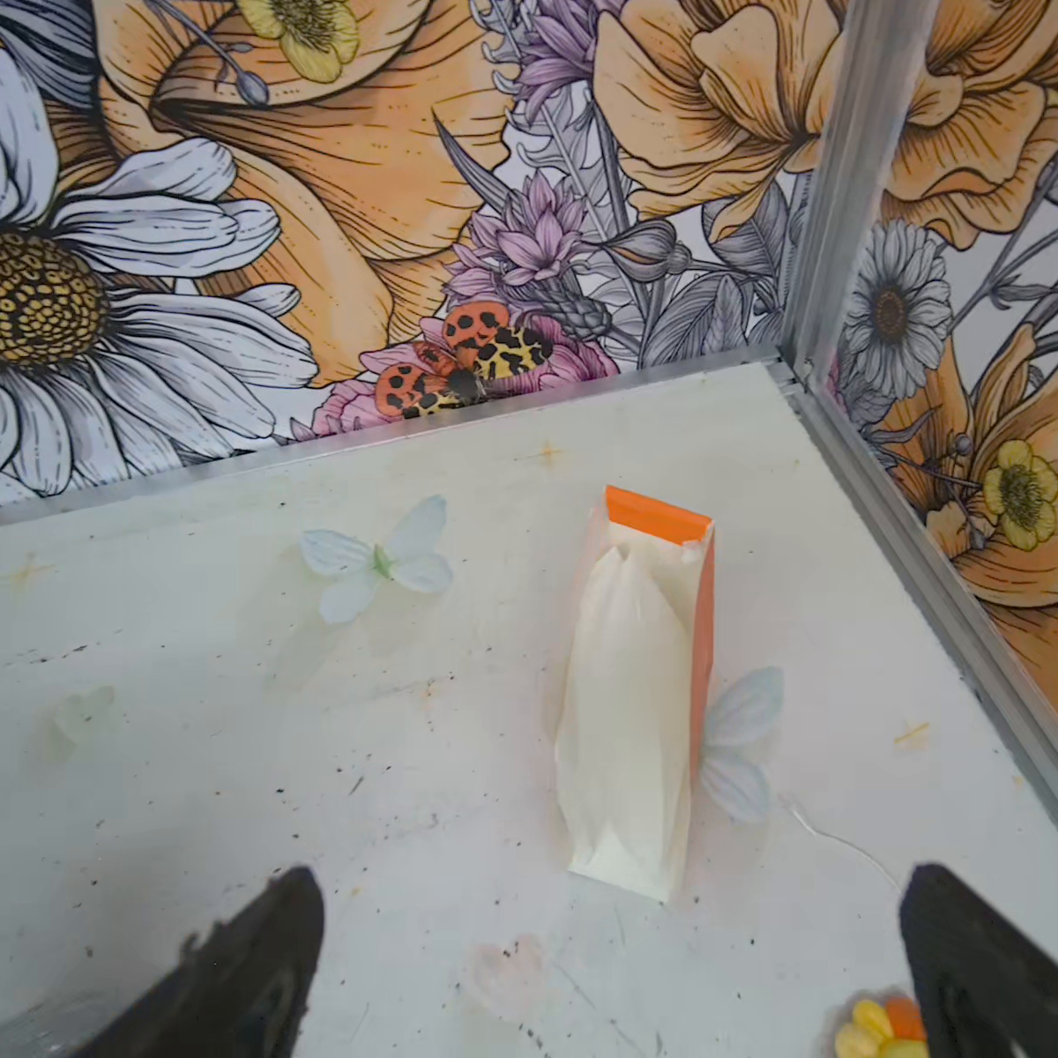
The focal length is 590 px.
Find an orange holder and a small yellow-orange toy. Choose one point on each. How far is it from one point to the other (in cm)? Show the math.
Orange holder: at (637, 716), depth ≈ 24.8 cm
Small yellow-orange toy: at (883, 1024), depth ≈ 25.5 cm
Gap in the image plane ≈ 16.5 cm
Depth gap = 25.5 - 24.8 = 0.7 cm
Distance = √(gap in the image plane² + depth gap²) = √(16.5² + 0.7²) = 16.5 cm
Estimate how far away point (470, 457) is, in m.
0.466
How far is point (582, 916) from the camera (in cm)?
29.1
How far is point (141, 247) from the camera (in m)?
0.374
